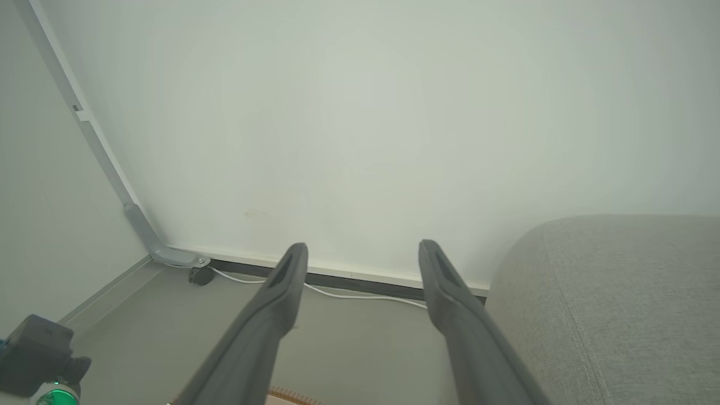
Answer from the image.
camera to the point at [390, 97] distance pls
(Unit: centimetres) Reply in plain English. The point at [390, 97] has a depth from the camera of 48.8 cm.
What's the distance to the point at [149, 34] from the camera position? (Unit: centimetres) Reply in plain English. The point at [149, 34] is at a depth of 55.0 cm.
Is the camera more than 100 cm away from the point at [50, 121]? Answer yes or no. no
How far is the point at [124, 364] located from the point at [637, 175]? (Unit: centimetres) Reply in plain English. The distance separating the point at [124, 364] and the point at [637, 175] is roughly 113.1 cm.
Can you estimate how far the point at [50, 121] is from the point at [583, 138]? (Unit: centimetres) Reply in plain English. Measured point to point, the point at [583, 138] and the point at [50, 121] are 111.0 cm apart.
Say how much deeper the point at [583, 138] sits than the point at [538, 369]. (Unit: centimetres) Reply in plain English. From the viewpoint, the point at [583, 138] is farther than the point at [538, 369] by approximately 19.5 cm.
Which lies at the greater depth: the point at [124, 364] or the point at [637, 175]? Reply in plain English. In terms of distance to the camera, between the point at [124, 364] and the point at [637, 175] the larger belongs to the point at [124, 364].
